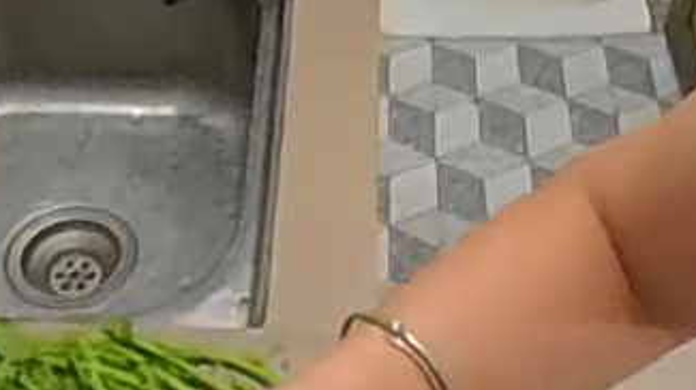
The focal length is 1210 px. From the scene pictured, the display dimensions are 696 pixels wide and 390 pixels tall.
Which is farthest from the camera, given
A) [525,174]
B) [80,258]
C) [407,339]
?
[525,174]

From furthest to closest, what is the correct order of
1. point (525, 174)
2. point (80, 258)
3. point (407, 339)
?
point (525, 174) → point (80, 258) → point (407, 339)

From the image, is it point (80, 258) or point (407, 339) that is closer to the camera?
point (407, 339)

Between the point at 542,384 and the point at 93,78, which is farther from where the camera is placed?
the point at 93,78

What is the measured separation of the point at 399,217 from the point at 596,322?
55.77 inches

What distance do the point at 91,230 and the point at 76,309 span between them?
7.3 cm

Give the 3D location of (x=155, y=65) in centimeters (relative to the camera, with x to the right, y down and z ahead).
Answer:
(-17.2, -11.6, 107.0)

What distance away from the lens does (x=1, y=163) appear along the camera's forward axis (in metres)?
1.054

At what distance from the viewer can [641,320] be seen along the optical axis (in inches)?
16.63

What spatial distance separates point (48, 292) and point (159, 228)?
110 millimetres

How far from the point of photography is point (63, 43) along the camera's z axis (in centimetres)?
105.0

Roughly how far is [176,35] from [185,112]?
70 mm

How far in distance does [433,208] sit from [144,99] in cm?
83.8

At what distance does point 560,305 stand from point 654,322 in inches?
1.67

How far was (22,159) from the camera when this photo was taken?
1062 mm

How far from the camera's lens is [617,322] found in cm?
41.6

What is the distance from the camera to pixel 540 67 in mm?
2027

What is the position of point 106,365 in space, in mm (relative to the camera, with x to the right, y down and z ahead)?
(-132, 93, 649)

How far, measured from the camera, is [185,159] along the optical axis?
107.4cm

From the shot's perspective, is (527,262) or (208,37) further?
(208,37)

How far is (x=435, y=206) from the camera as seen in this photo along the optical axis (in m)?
1.846

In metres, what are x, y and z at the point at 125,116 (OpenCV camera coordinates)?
(-0.201, -0.070, 1.077)

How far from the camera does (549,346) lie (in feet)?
1.322
